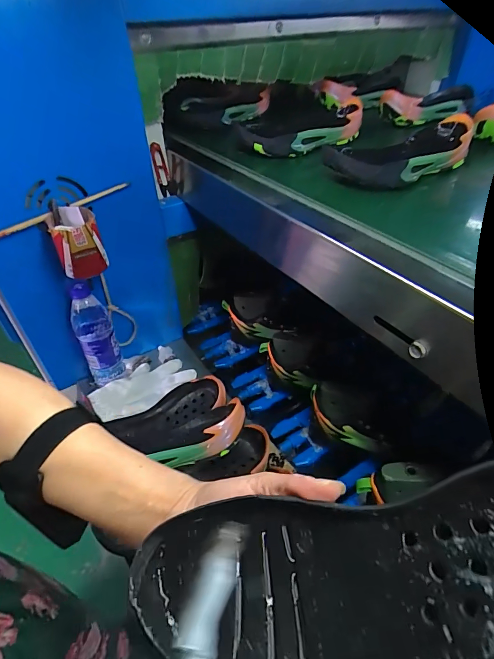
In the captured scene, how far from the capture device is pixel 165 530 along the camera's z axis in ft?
0.744

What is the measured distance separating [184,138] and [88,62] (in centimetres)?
20.2

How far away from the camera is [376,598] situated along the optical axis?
0.181 metres

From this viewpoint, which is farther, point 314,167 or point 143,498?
point 314,167

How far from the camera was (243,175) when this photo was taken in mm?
545

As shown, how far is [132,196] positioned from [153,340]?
30.2cm

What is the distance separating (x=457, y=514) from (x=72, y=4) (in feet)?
2.058

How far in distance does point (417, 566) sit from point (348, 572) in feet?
0.115

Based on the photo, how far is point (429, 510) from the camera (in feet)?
0.610

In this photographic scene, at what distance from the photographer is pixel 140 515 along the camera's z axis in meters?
0.255

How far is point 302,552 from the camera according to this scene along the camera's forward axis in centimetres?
21.0

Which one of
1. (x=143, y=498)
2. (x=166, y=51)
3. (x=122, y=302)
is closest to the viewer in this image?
(x=143, y=498)

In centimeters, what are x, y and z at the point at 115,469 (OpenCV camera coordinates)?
(-9.4, 10.0, 26.5)

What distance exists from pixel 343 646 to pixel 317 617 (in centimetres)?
1.7

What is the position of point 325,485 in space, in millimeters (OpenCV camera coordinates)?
(45, 89, 211)

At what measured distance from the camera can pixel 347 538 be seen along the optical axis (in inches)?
7.88

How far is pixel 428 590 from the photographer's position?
172 millimetres

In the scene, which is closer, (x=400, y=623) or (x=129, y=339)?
(x=400, y=623)

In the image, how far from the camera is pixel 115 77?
20.27 inches

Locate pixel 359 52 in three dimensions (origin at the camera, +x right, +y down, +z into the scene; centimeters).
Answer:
(22.3, -55.0, 73.8)

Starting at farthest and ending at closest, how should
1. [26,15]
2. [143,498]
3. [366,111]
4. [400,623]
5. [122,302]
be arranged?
[366,111] > [122,302] > [26,15] > [143,498] > [400,623]

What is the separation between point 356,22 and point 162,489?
34.14 inches

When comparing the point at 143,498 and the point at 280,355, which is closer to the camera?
the point at 143,498
